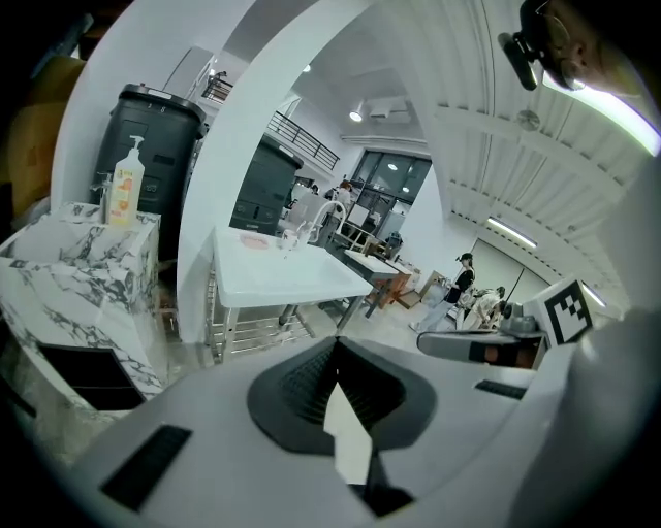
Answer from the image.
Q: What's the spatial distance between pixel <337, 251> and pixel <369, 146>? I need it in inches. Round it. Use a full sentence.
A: Measured point to point, pixel <337, 251> and pixel <369, 146> are 211 inches apart.
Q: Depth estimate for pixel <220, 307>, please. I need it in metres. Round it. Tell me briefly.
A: The z-distance from the camera to pixel <220, 307> is 1.02 metres.
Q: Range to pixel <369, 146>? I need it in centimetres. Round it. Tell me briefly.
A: From the lens, pixel <369, 146> is about 580 centimetres away.
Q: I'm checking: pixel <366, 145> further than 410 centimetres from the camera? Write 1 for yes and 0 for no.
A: 1
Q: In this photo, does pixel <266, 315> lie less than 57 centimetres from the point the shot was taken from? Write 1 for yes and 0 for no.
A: 0
